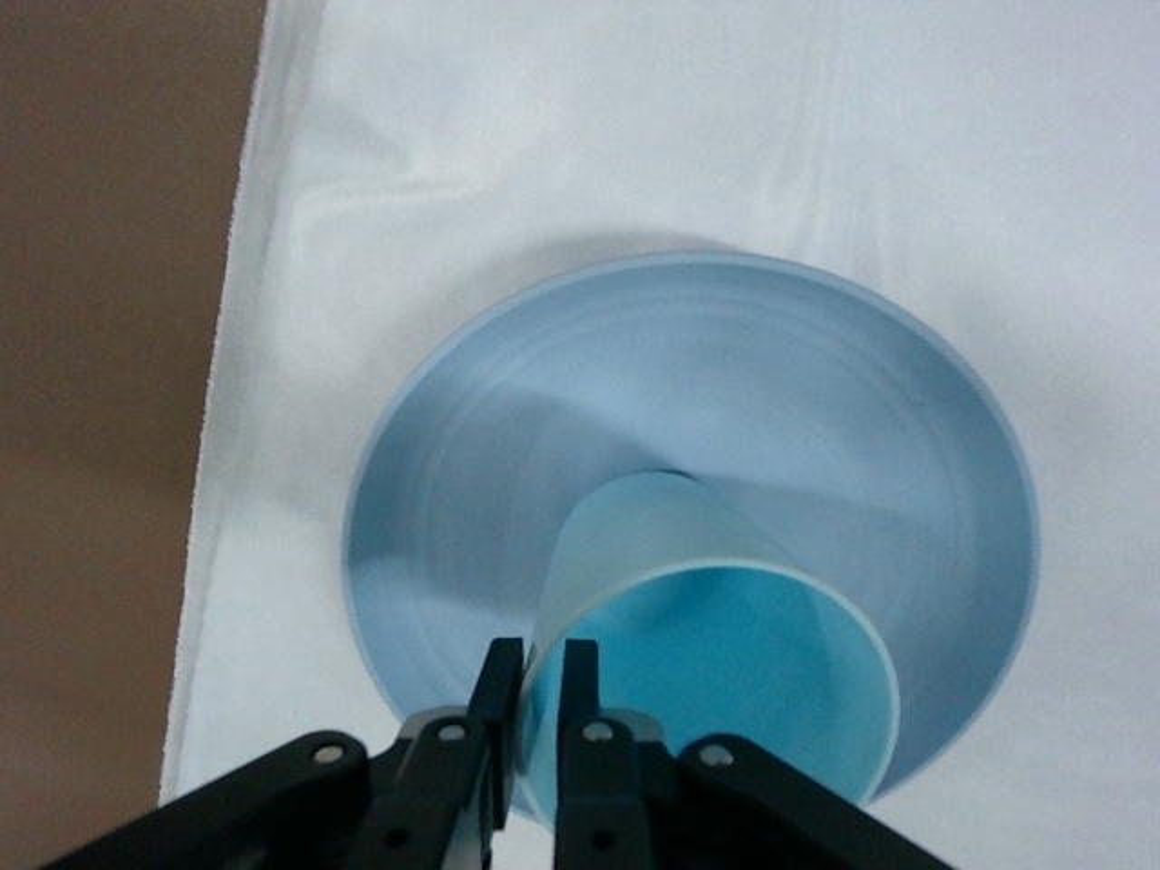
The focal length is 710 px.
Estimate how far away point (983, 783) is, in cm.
25.6
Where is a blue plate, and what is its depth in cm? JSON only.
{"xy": [758, 376], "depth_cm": 20.0}
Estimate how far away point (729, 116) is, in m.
0.182
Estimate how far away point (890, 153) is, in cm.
18.3
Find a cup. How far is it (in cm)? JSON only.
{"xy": [718, 635], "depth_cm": 20.4}
